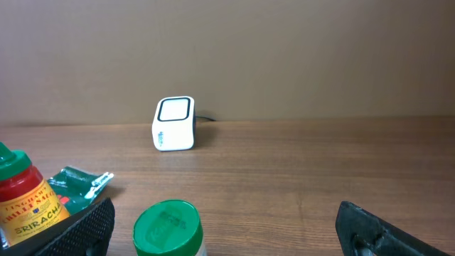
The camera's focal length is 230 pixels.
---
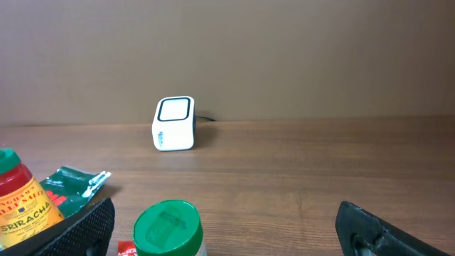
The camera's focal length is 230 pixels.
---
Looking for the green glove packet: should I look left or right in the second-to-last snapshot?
Left.
